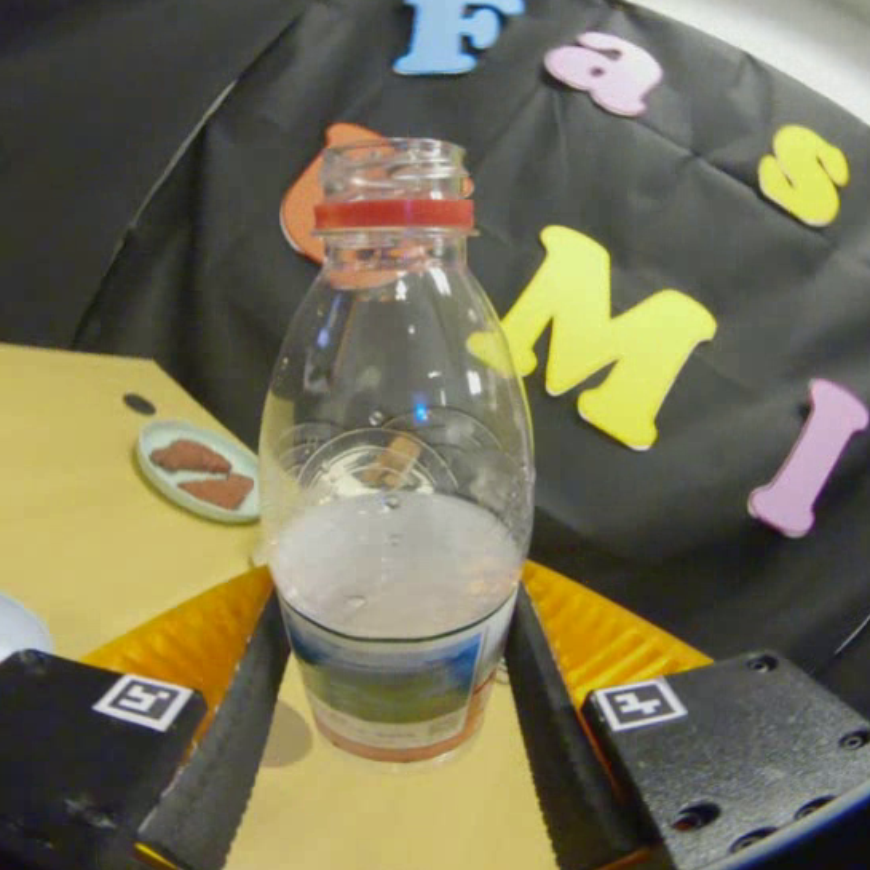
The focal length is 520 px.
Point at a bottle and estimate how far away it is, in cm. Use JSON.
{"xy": [399, 470], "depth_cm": 9.6}
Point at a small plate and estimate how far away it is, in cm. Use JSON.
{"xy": [165, 430], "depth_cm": 70.8}
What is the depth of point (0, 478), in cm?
41.3
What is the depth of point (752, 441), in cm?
69.7
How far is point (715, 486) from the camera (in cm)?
69.6
